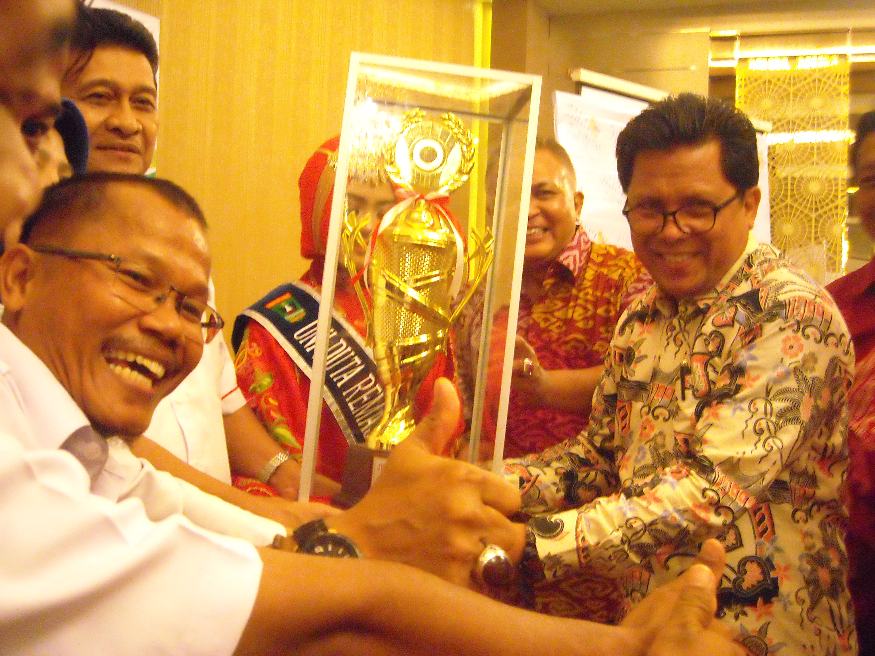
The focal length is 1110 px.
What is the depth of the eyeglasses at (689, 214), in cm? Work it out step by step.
Edges: (622, 210), (739, 196)
Actual size ≈ 16.3 cm
Size in pixels = √((739 - 622)² + (210 - 196)²) = 118 px
Depth = focal length × actual size / size in pixels = 1110 × 16.3 / 118 = 153.3 cm
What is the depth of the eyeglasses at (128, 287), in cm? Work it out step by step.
Edges: (40, 246), (210, 342)
Actual size ≈ 16.6 cm
Size in pixels = √((210 - 40)² + (342 - 246)²) = 195 px
Depth = focal length × actual size / size in pixels = 1110 × 16.6 / 195 = 94.5 cm
